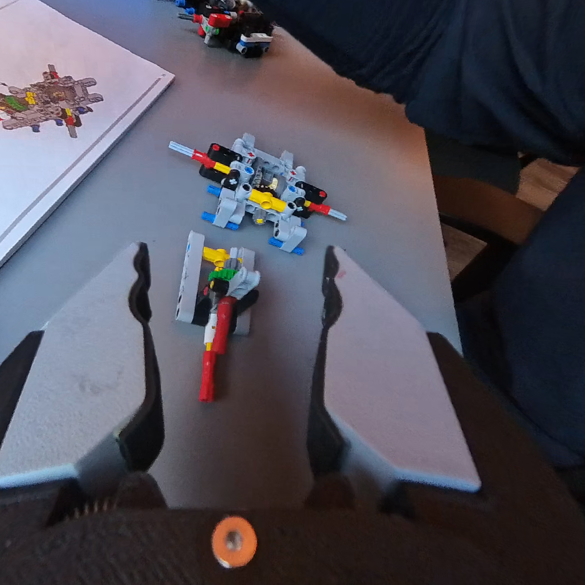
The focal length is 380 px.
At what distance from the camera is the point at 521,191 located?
229.5 cm

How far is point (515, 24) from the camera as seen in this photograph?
272mm

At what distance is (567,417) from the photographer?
25.6 cm

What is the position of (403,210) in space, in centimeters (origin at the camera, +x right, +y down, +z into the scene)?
(9.4, -7.4, 35.1)

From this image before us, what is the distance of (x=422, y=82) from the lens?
12.32 inches

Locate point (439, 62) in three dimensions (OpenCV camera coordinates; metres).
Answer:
(0.107, -0.175, 0.298)

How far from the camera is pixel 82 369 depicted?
7.5 cm

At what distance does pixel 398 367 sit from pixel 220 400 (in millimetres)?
119

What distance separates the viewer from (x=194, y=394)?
176 millimetres

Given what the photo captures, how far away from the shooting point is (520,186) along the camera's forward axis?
2.346 m

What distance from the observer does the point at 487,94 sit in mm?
300

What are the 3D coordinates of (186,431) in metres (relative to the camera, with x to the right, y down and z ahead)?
(-0.049, 0.063, 0.166)

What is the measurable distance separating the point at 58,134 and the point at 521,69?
12.24 inches

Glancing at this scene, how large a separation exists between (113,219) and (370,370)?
0.587 ft

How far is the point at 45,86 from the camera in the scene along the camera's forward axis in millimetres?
222
